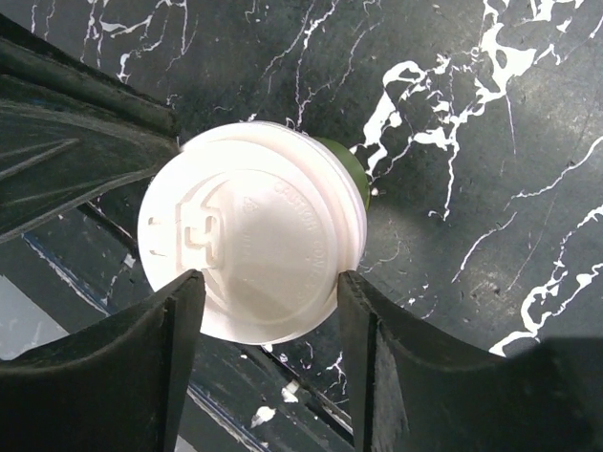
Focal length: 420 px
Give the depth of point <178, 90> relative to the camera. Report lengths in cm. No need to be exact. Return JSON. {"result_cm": 28}
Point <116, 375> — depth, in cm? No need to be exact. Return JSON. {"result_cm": 7}
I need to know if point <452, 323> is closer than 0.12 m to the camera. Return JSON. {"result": false}
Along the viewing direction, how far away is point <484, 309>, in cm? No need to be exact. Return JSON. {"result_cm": 25}
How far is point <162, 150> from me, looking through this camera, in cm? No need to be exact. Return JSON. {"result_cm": 15}
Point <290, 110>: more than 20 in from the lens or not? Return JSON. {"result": false}
